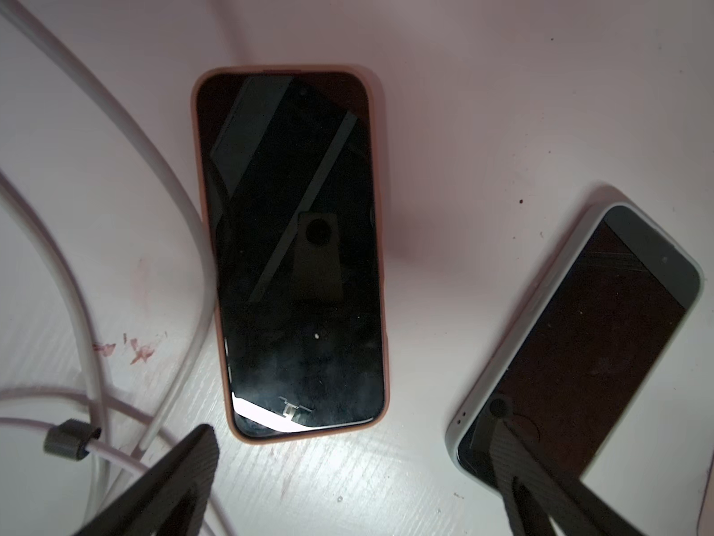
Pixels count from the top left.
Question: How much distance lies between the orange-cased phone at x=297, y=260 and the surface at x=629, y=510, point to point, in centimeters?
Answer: Measured point to point, the orange-cased phone at x=297, y=260 and the surface at x=629, y=510 are 23.8 cm apart.

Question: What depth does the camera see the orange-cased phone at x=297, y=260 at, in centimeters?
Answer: The orange-cased phone at x=297, y=260 sits 13.1 cm from the camera.

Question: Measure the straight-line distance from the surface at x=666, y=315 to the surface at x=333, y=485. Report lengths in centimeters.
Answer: As the crow flies, the surface at x=666, y=315 to the surface at x=333, y=485 is 19.3 cm.

